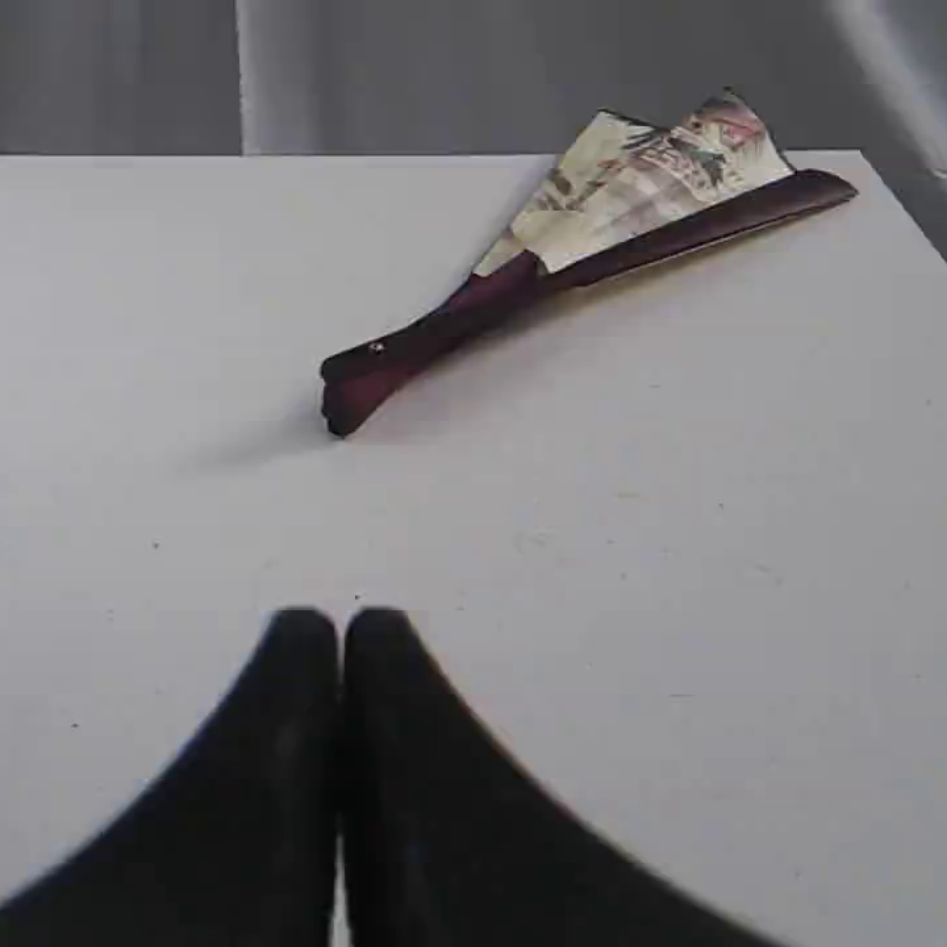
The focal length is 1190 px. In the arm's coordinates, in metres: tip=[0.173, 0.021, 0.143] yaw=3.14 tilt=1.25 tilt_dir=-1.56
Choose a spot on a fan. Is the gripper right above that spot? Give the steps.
Fan: at (600, 251)
Going straight down, the gripper lands: below the image
Offset right in the image ~ 0.116 m
Offset up in the image ~ 0.390 m
Image right, in the arm's axes = (cos(yaw), sin(yaw)) = (cos(3.14), sin(3.14)) = (-1.000, 0.002)
Image up, in the arm's axes = (-sin(yaw), cos(yaw)) = (-0.002, -1.000)
Move = offset right * image right + offset up * image up = 0.116 * (-1.000, 0.002) + 0.390 * (-0.002, -1.000) = (-0.117, -0.390) m
Goal = tip + move = (0.173, 0.021) + (-0.117, -0.390) = (0.056, -0.369) m
Length of the move = sqrt((-0.117)**2 + (-0.390)**2) = 0.407 m
Lined up (within 0.02 m)? 0.407 >= 0.02, so no
